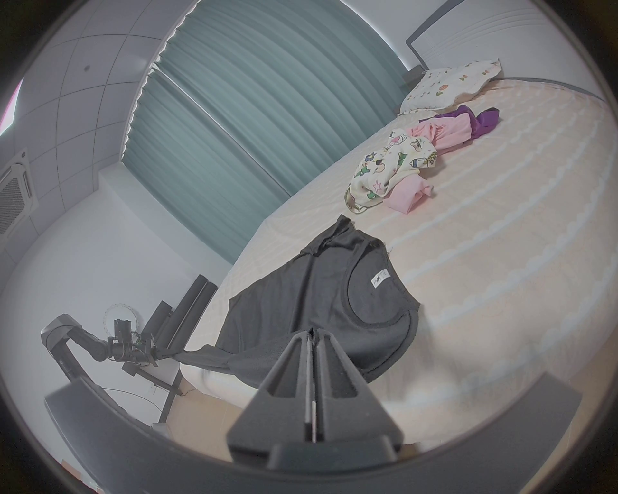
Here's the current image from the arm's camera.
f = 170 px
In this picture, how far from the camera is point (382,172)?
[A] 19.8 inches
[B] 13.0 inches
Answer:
B
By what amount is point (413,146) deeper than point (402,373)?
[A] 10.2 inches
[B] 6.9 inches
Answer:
B
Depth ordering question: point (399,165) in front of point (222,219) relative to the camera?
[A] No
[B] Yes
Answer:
B
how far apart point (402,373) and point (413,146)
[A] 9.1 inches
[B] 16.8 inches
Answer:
B
